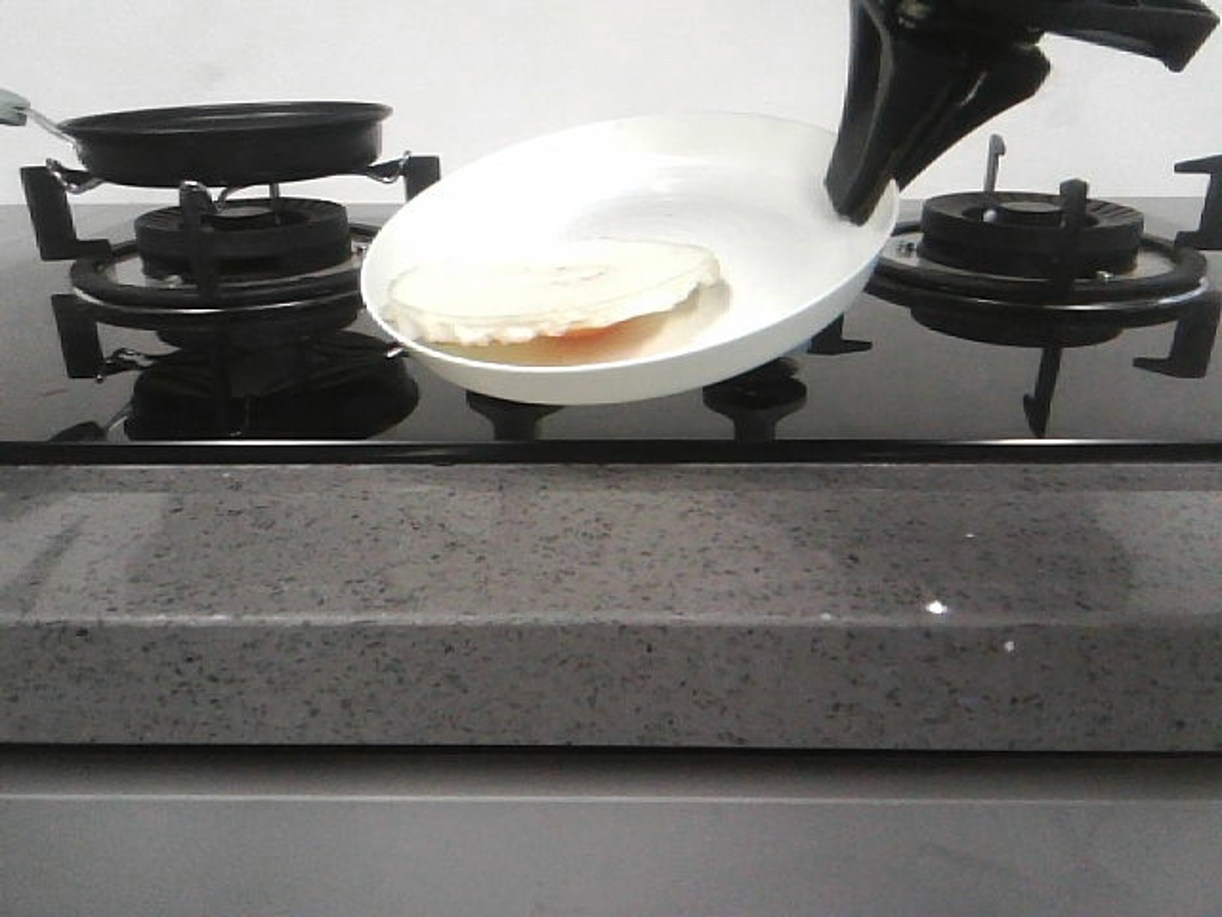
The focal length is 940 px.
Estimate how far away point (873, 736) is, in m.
0.24
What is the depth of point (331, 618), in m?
0.23
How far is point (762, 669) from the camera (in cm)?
23.5
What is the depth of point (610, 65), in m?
0.75
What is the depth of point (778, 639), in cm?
23.2
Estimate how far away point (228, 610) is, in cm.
23.4
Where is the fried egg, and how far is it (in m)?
(627, 295), 0.267 m
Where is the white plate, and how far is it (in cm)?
(634, 255), 55.1 cm
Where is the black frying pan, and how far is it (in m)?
(186, 144), 0.430 m
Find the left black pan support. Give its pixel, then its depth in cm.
(121, 298), 45.7 cm
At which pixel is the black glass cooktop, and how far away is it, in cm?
(883, 396), 48.8 cm
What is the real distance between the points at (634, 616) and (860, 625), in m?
0.06
